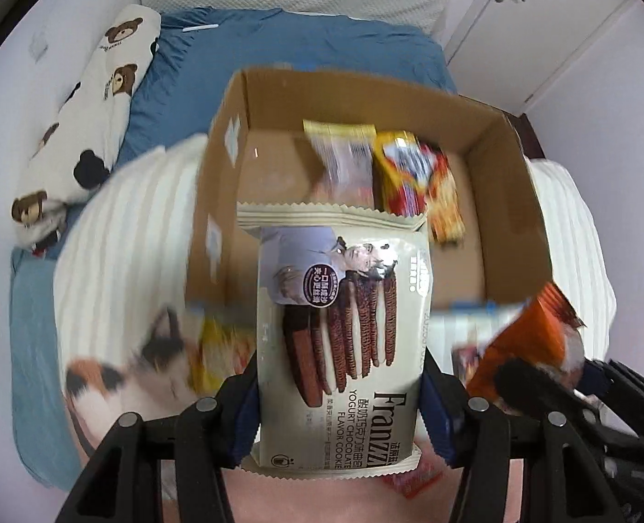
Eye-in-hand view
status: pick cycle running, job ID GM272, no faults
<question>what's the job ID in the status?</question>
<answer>GM272</answer>
<question>What's the depth of the spot at pixel (263, 396) in this frame? No need to be exact.</question>
<answer>8 cm.</answer>
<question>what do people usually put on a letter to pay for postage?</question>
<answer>a stamp</answer>
<question>I'm trying to figure out if the spot at pixel (401, 404) or the spot at pixel (387, 61) is closer to the camera. Which?</question>
<answer>The spot at pixel (401, 404).</answer>
<question>Estimate the depth separation of the spot at pixel (437, 250) relative to the spot at pixel (216, 378). No need to be exact.</question>
<answer>9 cm.</answer>
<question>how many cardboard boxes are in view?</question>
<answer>one</answer>
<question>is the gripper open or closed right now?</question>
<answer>closed on a packet</answer>
<question>The cream Franzzi cookie packet at (338, 335) — depth? No need to be exact.</question>
<answer>9 cm.</answer>
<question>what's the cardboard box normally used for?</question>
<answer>storing or shipping things</answer>
